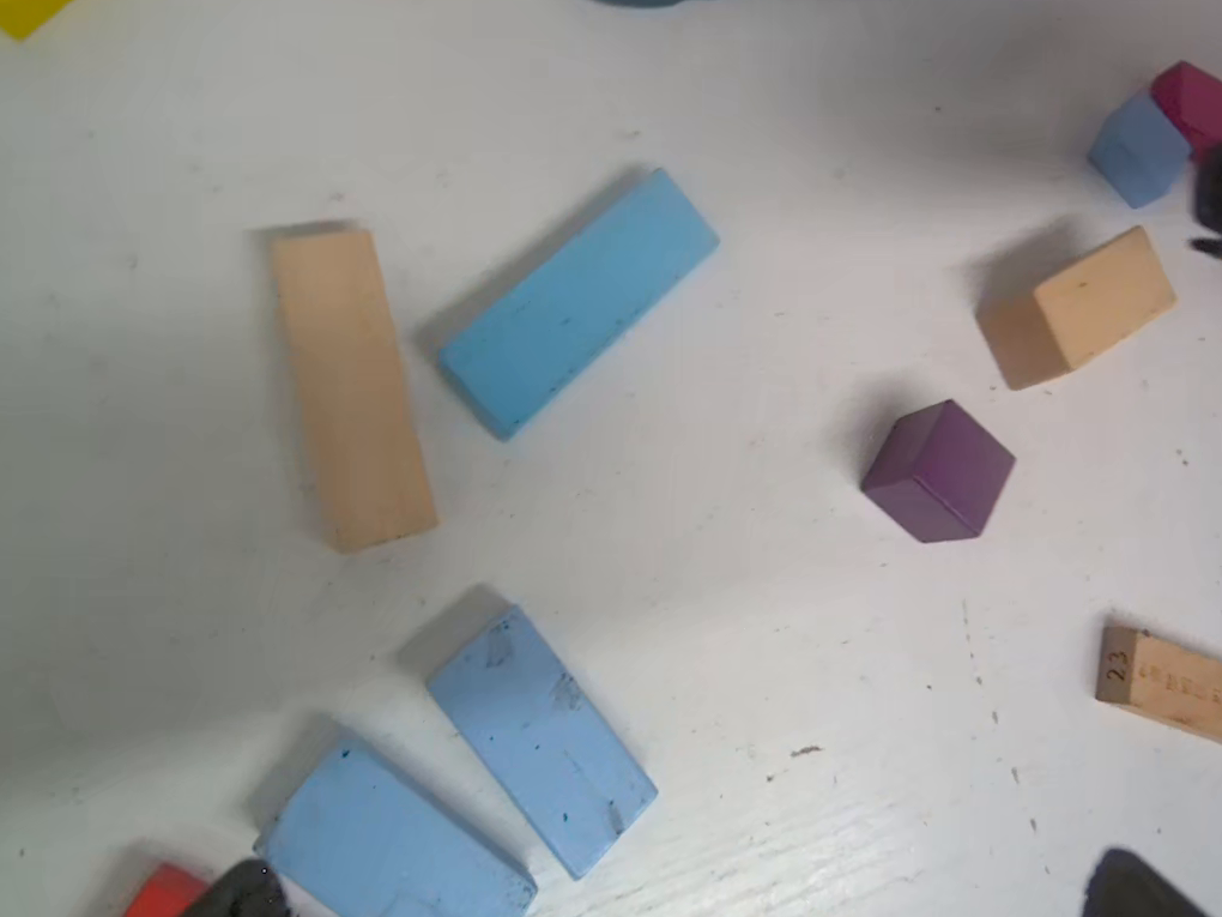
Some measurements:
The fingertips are 13.0cm off the table.
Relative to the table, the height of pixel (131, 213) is 0.0cm.
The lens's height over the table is 22.7cm.
